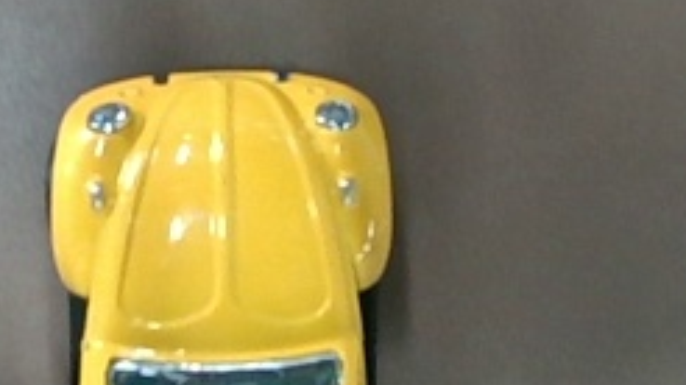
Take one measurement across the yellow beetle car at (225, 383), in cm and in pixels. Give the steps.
Actual size ≈ 3.6 cm
Edges: (79, 383), (366, 383)
Size in the image = 366 - 79 = 287 px
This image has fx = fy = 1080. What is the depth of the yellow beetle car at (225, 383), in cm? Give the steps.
Distance = focal length × actual size / size in the image = 1080 × 3.6 / 287 = 13.5 cm
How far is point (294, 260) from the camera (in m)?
0.138
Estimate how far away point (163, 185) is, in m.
0.139
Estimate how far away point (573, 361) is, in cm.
17.3
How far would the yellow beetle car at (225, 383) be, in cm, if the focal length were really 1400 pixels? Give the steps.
Distance = focal length × actual size / size in the image = 1400 × 3.6 / 287 = 17.6 cm
